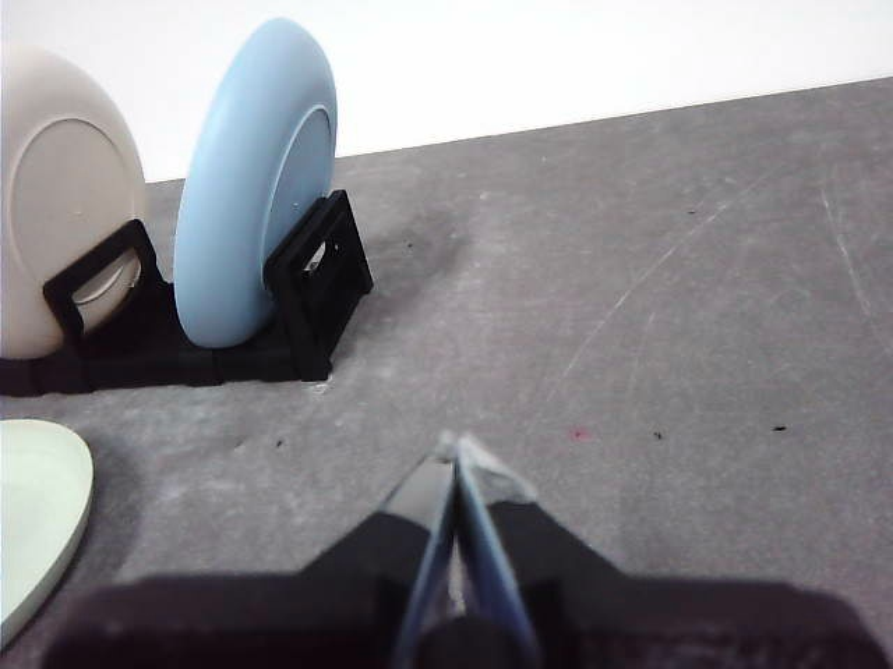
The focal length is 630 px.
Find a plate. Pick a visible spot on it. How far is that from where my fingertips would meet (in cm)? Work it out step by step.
Where the fingertips would meet: pixel (457, 453), depth ≈ 13.4 cm
Plate: pixel (265, 152), depth ≈ 30.2 cm
Ahead = object depth − fingertip depth = 30.2 − 13.4 = 16.8 cm
Right of the fingertips ≈ -9.2 cm
Down from the fingertips ≈ -11.2 cm
Straight-line distance = √(ahead² + right² + down²) = √(16.8² + (-9.2)² + (-11.2)²) = 22.2 cm
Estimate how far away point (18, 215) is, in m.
0.355
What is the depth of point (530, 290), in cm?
42.9
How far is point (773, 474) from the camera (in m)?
0.265
